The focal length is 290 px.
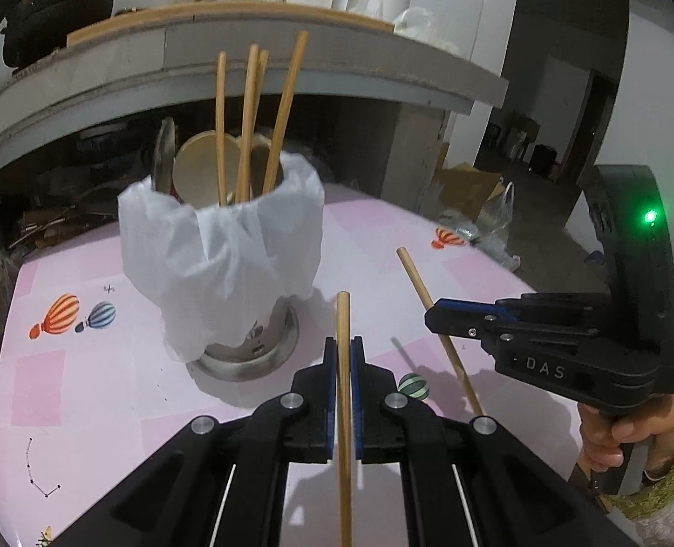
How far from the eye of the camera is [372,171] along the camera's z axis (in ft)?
1.857

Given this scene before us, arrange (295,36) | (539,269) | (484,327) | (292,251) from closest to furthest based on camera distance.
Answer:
1. (484,327)
2. (292,251)
3. (295,36)
4. (539,269)

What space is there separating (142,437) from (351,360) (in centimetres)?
21.1

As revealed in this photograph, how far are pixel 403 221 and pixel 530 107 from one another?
4829 millimetres

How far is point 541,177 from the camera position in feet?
10.794

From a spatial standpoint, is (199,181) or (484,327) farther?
(199,181)

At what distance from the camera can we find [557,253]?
1626mm

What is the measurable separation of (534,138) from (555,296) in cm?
481.1

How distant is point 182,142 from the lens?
63.7 cm

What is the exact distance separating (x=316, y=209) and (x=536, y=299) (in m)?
0.162

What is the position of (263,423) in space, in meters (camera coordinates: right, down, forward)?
(-0.020, 0.041, 0.069)

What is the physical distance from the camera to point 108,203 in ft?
1.444

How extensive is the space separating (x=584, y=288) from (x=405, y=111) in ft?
5.896

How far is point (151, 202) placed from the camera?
0.124 metres

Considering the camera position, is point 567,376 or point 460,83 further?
point 460,83

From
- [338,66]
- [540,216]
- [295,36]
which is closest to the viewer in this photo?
[295,36]

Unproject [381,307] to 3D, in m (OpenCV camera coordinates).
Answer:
(0.051, 0.039, 0.324)

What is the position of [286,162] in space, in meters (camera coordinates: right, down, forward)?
(-0.035, -0.076, 0.184)

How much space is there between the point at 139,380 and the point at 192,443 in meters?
0.222

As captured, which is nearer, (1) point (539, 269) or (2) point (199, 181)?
(2) point (199, 181)

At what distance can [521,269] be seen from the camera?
1377 millimetres

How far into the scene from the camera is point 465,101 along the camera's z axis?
464mm

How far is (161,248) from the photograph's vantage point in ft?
0.380
